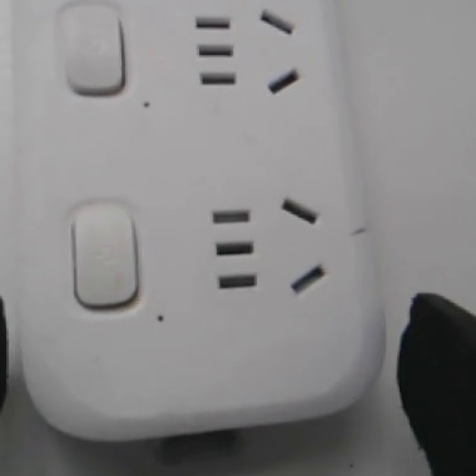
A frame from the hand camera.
**Question:** Would someone who claims the switch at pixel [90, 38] lies left of the image centre be mistaken?
**Answer:** no

**Question:** Counting the switch and the power strip, how many lie further left in the image than the power strip: one or none?
**Answer:** one

**Question:** If the photo were flipped upside down, which of the switch or the power strip would end up nearer the bottom edge?
**Answer:** the switch

